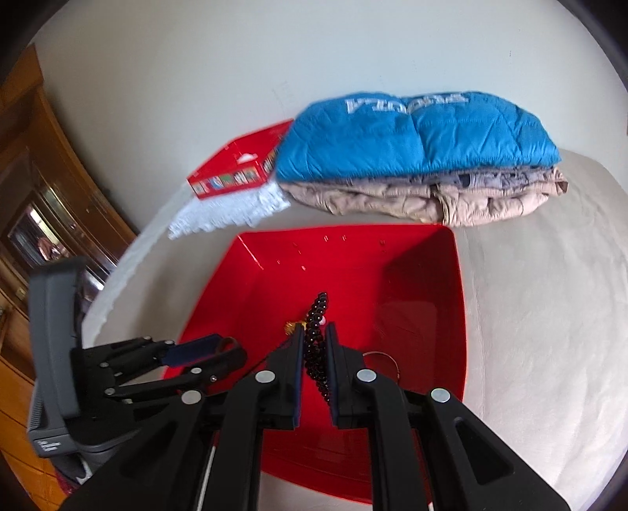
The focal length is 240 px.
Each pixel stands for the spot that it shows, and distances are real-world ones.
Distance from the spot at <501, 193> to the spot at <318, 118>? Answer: Estimated: 32.2 cm.
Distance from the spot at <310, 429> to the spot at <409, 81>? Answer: Estimated: 64.2 cm.
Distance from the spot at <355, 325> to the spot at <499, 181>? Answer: Estimated: 28.2 cm.
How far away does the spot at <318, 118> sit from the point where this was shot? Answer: About 36.9 cm.
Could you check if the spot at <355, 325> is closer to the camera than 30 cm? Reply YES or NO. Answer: YES
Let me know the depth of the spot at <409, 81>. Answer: 39.2 cm or so.
